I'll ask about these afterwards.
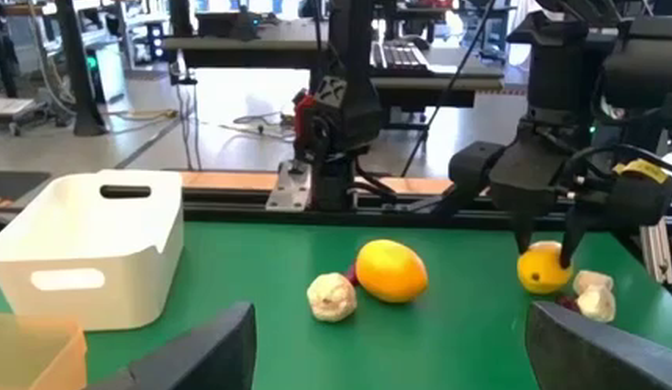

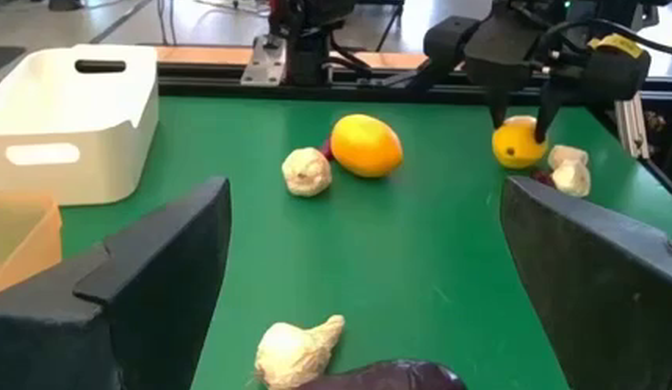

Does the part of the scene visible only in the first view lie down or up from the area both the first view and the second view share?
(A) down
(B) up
(B)

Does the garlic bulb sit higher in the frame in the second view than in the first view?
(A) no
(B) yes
(B)

